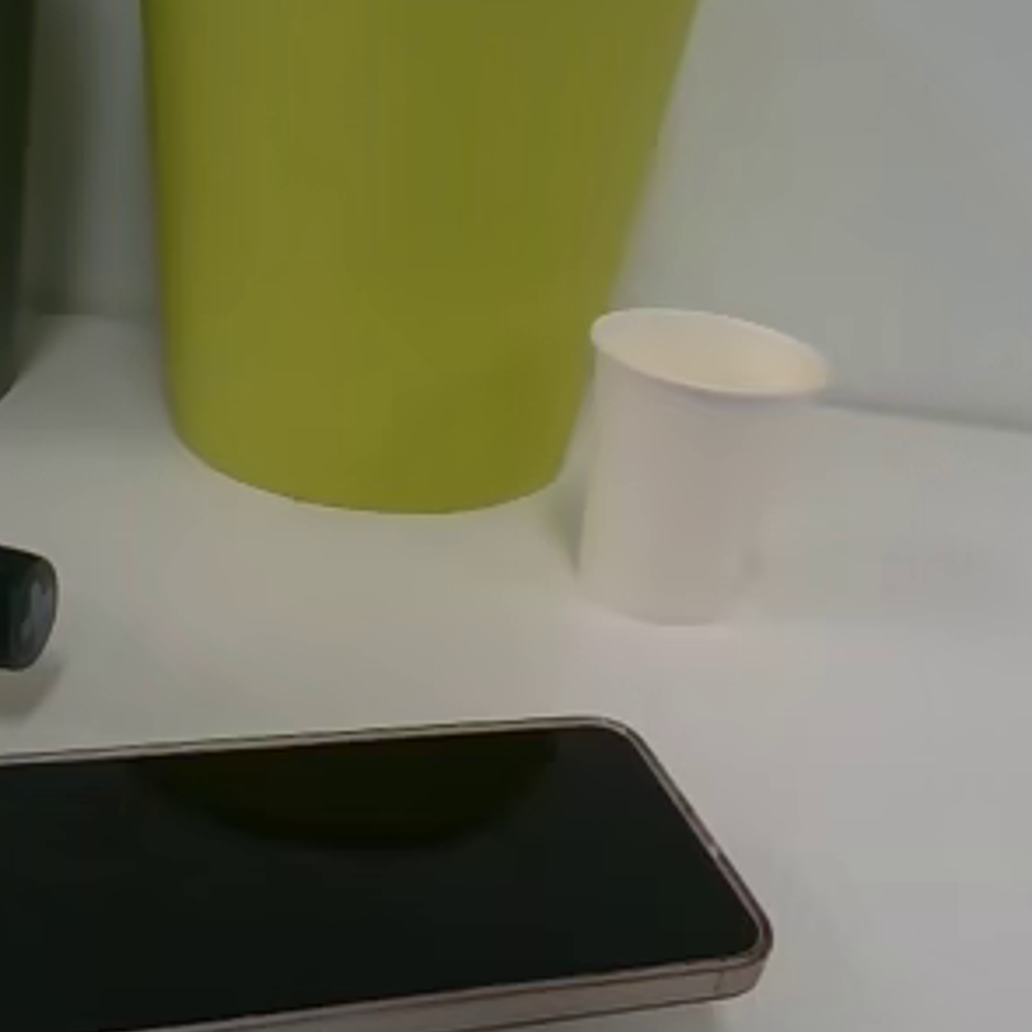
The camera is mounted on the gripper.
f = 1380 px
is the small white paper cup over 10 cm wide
no

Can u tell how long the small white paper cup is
about 9.9 cm

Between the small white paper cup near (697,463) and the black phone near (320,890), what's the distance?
about 20.4 cm

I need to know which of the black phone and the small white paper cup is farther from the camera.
the small white paper cup

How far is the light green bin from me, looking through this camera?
about 40.0 cm

